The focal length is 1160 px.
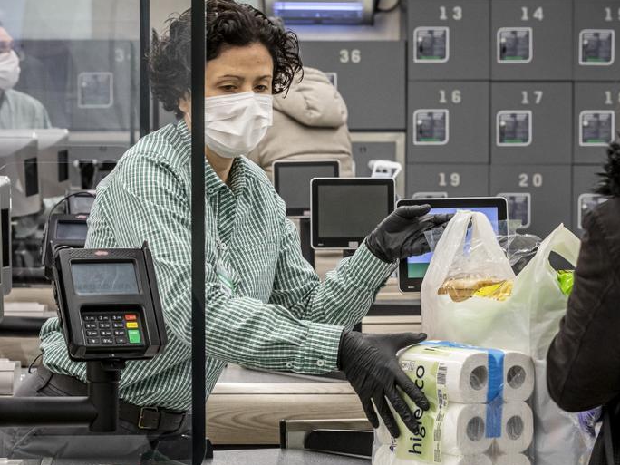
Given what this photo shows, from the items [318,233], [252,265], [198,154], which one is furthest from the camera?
[318,233]

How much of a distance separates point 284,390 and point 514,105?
16.2 ft

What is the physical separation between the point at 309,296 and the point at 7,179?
66 centimetres

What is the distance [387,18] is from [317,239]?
4.88 metres

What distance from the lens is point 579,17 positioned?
7750 millimetres

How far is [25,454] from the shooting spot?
1.91 metres

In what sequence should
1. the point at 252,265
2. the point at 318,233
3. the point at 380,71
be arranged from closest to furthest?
the point at 252,265 < the point at 318,233 < the point at 380,71

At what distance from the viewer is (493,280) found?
203 cm

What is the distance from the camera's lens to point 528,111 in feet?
25.5

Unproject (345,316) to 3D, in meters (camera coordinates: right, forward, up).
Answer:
(0.07, 2.41, -0.18)

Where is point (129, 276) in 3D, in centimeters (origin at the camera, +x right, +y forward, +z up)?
(-27, 175, -7)

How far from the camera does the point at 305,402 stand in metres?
3.14

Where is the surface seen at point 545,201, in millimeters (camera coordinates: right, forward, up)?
(1590, 7810, 208)

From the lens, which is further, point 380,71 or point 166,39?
point 380,71

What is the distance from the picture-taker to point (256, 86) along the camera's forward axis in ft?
7.11

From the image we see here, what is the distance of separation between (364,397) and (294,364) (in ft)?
0.42

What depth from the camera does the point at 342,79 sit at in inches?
302

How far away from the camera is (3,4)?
6.25 m

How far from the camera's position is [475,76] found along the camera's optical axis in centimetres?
772

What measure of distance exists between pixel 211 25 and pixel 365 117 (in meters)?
5.67

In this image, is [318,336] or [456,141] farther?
[456,141]

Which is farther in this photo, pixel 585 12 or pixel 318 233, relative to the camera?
pixel 585 12

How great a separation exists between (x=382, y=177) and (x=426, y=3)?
4.24 meters
